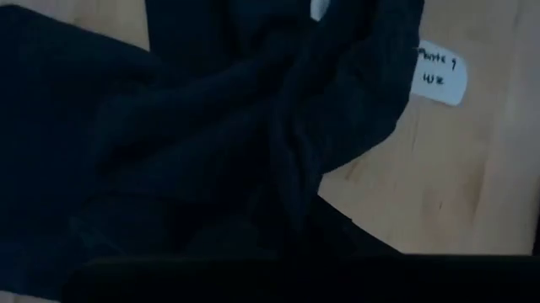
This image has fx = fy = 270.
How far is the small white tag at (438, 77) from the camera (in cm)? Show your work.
Physical size ≈ 3.6 cm
Edge pixels: (432, 98), (448, 50)
Apparent size = √((448 − 432)² + (98 − 50)²) = 51 px
Distance = focal length × physical size / apparent size = 270 × 3.6 / 51 = 19.1 cm
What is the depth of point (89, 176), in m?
0.14
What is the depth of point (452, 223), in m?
0.19
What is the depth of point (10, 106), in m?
0.14
